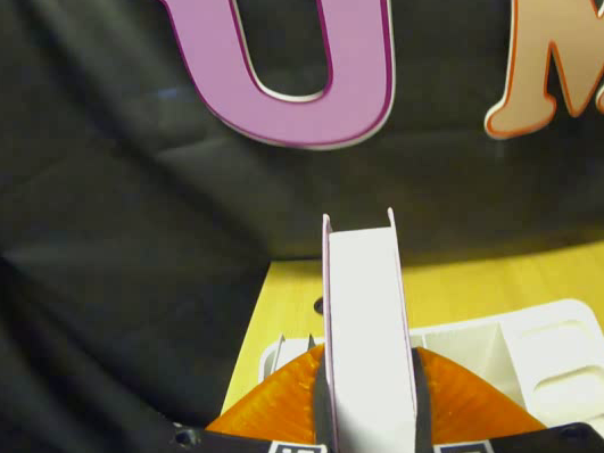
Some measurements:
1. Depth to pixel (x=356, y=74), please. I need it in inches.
13.3
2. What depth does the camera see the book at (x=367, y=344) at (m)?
0.127
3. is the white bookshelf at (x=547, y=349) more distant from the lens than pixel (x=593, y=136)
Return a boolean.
false
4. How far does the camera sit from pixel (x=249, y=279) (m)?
0.712
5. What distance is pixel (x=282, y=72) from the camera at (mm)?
387
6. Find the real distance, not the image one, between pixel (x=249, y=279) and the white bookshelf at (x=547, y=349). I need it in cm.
55.0
